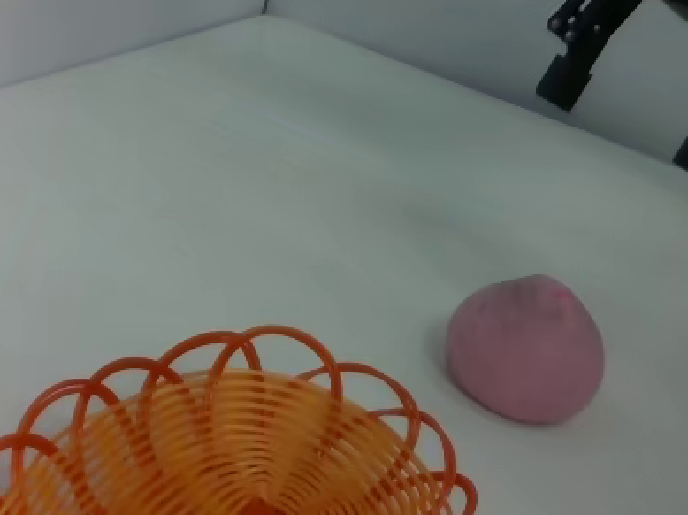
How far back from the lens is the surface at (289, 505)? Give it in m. I'd estimate 0.341 metres.
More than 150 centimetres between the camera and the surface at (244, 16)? Nope.
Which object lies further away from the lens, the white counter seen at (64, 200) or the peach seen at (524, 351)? The more distant is the white counter.
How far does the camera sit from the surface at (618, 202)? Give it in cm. I'd say 70.2 centimetres.
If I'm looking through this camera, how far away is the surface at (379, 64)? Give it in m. Estimated at 0.829 metres.
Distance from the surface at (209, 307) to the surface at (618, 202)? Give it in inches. Close to 13.5 inches.
